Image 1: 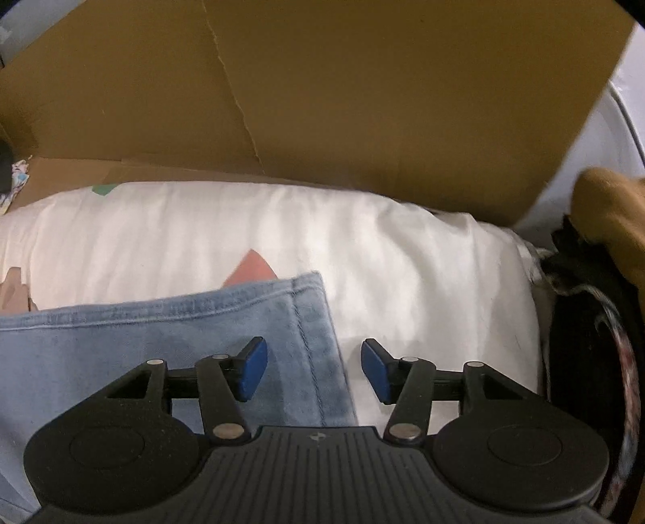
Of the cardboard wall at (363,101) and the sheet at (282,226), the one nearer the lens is the cardboard wall.
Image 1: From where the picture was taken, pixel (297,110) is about 19 cm away.
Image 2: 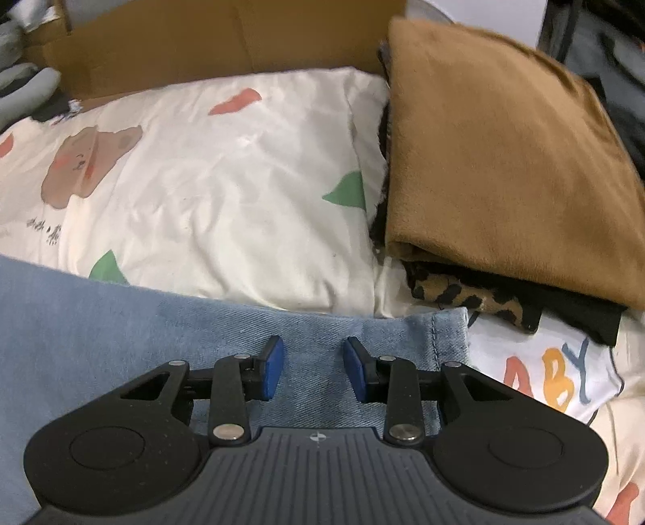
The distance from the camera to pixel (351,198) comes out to 20 cm.
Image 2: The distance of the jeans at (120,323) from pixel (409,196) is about 18 cm.
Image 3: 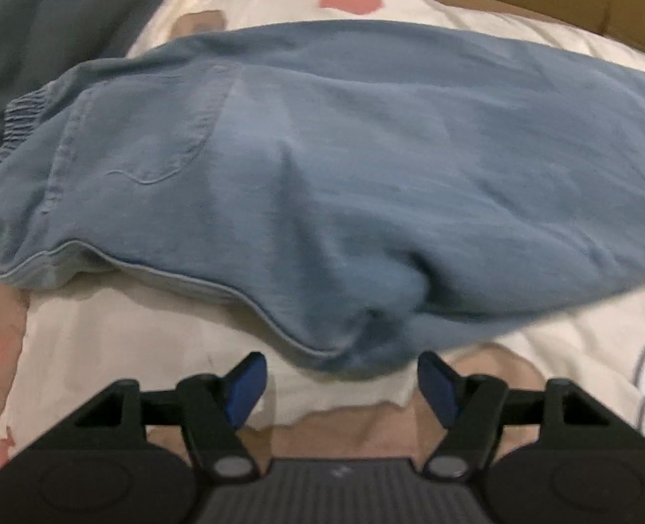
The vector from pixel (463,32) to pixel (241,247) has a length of 31 cm.
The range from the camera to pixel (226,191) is 20 cm.
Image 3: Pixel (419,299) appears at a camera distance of 18 cm.
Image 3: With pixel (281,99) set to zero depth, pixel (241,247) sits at -9 cm.
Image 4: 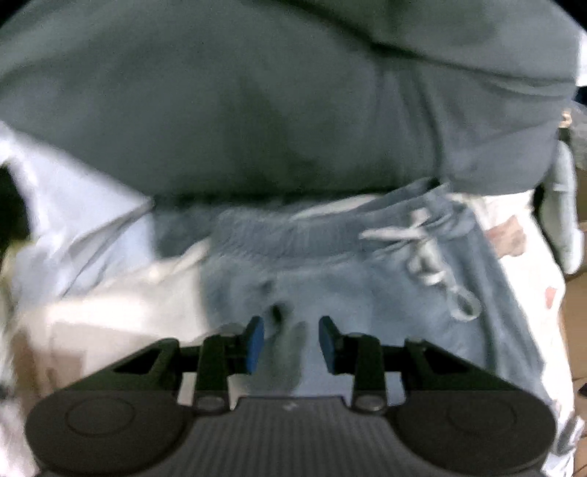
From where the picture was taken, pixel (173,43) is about 14 cm away.
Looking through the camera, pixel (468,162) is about 32 cm away.
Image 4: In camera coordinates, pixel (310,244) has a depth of 24 cm.
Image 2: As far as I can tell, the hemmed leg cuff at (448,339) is 13 cm from the camera.
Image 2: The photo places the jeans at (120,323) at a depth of 15 cm.
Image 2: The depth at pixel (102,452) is 4 cm.
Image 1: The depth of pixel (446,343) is 15 cm.
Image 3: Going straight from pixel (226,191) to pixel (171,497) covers 17 cm.
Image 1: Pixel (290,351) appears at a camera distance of 16 cm.
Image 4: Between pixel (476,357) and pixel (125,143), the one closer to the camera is pixel (125,143).
